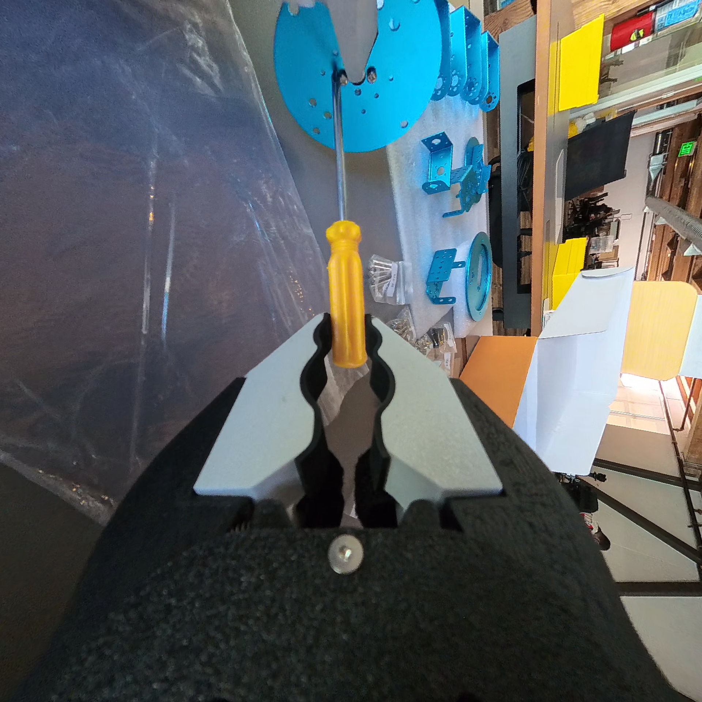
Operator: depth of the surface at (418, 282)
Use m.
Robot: ~0.309 metres
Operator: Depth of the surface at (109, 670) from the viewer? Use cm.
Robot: ~3.8 centimetres
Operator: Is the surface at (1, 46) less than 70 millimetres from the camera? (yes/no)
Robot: No
